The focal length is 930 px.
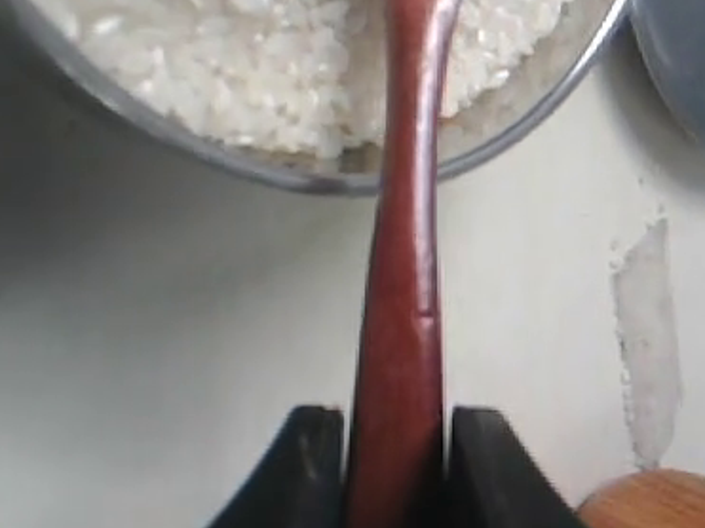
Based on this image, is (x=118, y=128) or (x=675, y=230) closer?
(x=118, y=128)

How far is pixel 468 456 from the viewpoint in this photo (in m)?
0.101

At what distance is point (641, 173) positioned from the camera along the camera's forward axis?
0.946 feet

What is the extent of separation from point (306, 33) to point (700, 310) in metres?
0.234

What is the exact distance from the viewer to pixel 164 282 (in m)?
0.191

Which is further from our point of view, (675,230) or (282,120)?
(675,230)

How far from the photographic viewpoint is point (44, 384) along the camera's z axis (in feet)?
0.592

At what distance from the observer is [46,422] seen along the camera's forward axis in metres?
0.182

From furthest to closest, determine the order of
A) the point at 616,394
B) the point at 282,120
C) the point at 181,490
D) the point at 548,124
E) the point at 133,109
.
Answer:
the point at 616,394 > the point at 548,124 > the point at 181,490 > the point at 282,120 > the point at 133,109

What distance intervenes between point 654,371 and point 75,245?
0.686 feet

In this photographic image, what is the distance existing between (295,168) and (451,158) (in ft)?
0.097

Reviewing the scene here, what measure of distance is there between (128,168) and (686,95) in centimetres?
17.7

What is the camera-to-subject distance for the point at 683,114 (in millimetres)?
277

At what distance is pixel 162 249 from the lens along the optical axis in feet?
0.622

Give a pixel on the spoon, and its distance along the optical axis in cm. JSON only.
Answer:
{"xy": [407, 150], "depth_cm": 11.4}

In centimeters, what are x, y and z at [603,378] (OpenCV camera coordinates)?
(8.0, 3.7, 29.7)

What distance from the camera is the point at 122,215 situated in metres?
0.183

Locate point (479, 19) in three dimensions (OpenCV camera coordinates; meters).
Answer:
(0.022, -0.042, 0.157)
